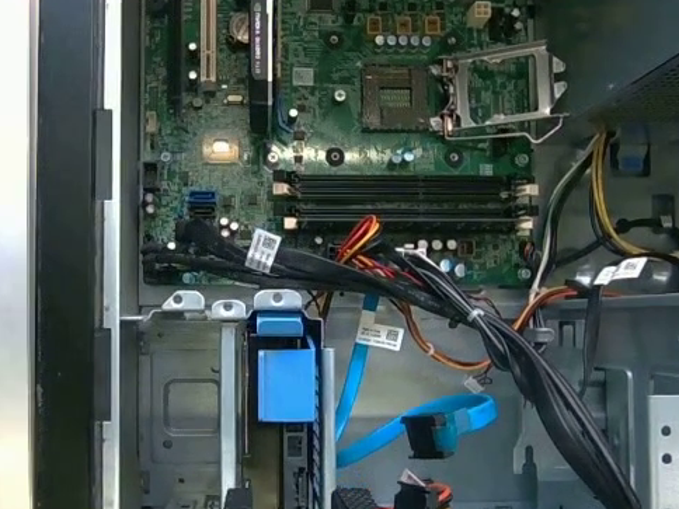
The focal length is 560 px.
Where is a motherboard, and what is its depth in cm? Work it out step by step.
Location: (305, 112)
Edge pixels: (143, 121), (501, 121)
Apparent span = 501 - 143 = 358 px
Real span: about 21.7 cm
Distance = focal length * real span / apparent span = 560 * 21.7 / 358 = 33.9 cm
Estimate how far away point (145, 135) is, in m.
0.346
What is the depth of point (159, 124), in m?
0.345
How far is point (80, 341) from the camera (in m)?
0.185
